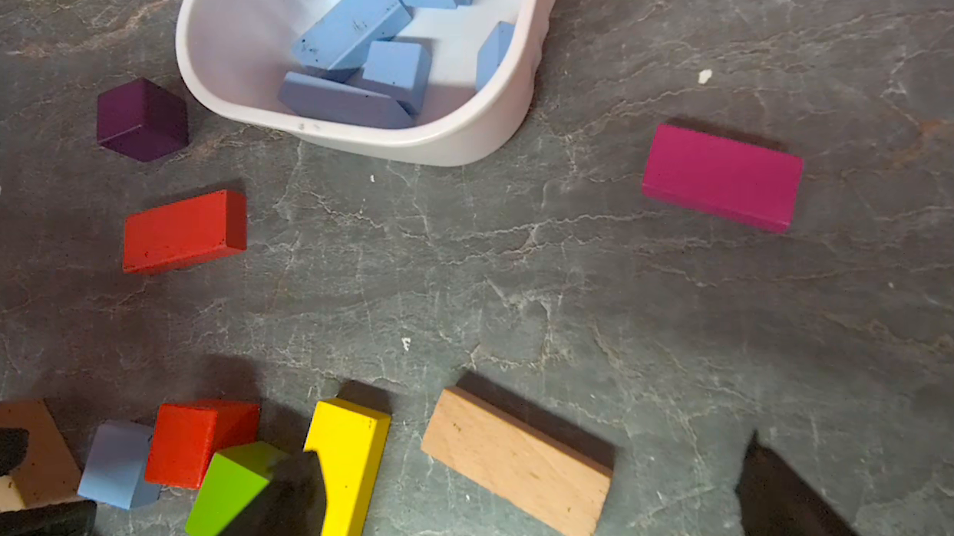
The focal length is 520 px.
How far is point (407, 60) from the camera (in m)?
0.261
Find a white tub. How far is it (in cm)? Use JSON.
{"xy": [356, 139], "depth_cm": 19.7}
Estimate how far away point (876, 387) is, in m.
0.198
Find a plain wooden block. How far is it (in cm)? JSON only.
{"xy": [519, 462], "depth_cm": 20.3}
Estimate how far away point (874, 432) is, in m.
0.195
